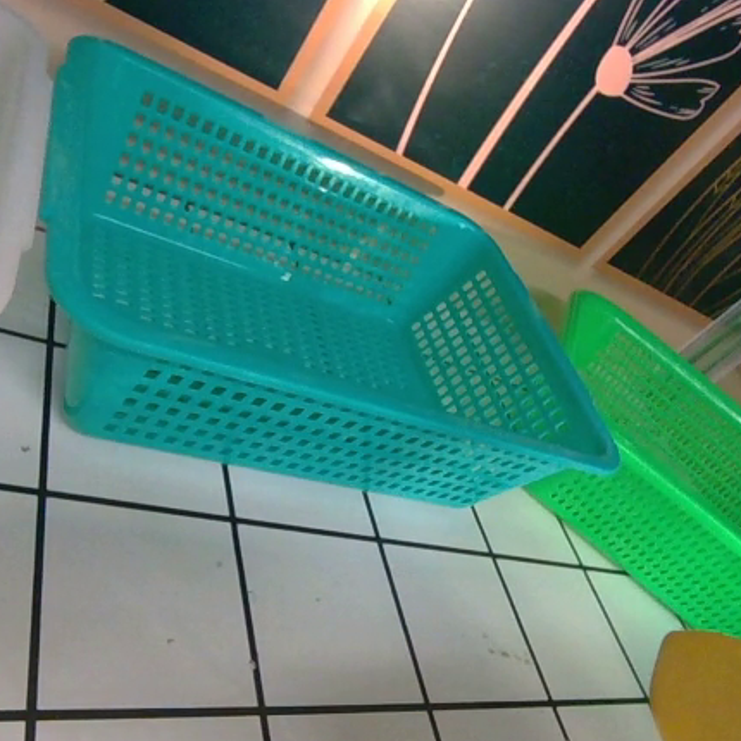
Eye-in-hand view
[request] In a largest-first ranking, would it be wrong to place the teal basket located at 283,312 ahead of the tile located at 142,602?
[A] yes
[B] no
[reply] [B] no
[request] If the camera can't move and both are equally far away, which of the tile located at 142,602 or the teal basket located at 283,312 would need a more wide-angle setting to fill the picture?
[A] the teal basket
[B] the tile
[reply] [A] the teal basket
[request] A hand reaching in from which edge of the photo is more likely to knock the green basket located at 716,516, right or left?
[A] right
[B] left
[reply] [A] right
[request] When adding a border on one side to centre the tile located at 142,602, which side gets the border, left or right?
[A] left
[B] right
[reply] [A] left
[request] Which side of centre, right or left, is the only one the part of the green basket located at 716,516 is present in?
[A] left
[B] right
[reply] [B] right
